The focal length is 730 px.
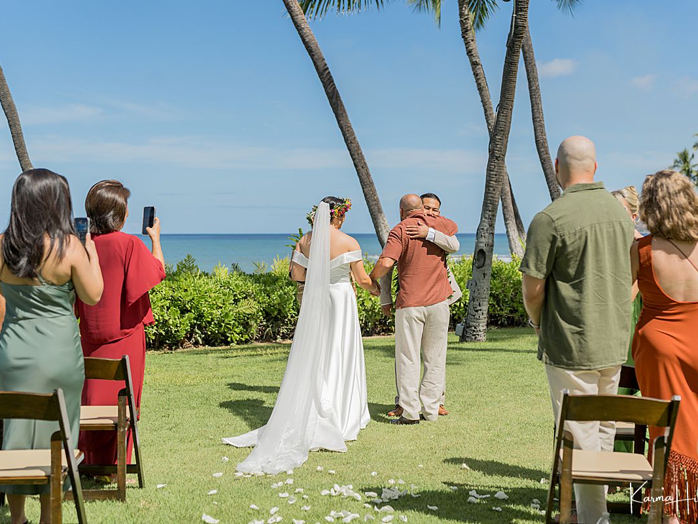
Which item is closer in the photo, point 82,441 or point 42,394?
point 42,394

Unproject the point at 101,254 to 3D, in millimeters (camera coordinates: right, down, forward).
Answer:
(-1835, -56, 5439)

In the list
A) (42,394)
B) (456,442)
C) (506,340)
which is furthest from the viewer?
(506,340)

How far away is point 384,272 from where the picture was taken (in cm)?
736

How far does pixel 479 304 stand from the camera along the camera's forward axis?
43.6ft

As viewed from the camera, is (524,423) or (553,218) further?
(524,423)

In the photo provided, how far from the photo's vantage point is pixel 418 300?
23.9 feet

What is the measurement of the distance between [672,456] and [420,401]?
395cm

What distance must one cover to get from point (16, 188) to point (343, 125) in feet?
33.7

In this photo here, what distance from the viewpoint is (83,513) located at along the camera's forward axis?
3.82 meters

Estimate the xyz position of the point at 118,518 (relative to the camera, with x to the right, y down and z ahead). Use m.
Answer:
(-1.44, 1.59, 4.57)

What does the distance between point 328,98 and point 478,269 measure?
4254mm

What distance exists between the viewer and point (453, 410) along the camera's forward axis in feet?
25.8

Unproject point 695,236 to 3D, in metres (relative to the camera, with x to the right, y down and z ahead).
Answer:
(1.92, -0.14, 4.03)

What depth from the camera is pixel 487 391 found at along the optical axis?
29.0 ft

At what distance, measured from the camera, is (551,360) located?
13.4ft

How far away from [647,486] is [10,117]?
46.4ft

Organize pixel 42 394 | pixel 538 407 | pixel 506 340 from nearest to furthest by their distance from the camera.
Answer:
pixel 42 394
pixel 538 407
pixel 506 340

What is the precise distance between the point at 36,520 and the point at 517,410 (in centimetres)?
490

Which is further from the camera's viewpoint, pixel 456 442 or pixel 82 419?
pixel 456 442

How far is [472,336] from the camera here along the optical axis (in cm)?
1328

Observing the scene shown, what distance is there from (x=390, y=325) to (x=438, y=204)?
7.60m

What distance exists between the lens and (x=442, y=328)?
7357 millimetres
